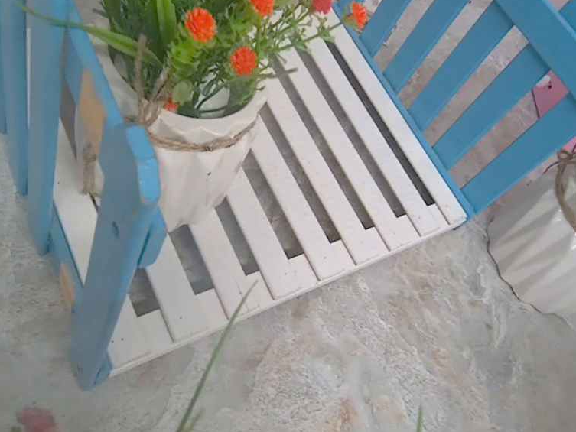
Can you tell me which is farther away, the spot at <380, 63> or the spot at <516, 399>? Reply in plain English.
Seen from the camera, of the spot at <380, 63> and the spot at <516, 399> the further one is the spot at <380, 63>.
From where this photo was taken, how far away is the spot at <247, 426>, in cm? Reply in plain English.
The camera is separated from the spot at <247, 426> by 26.6 centimetres.
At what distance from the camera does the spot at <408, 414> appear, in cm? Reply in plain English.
The spot at <408, 414> sits 30.5 centimetres from the camera.
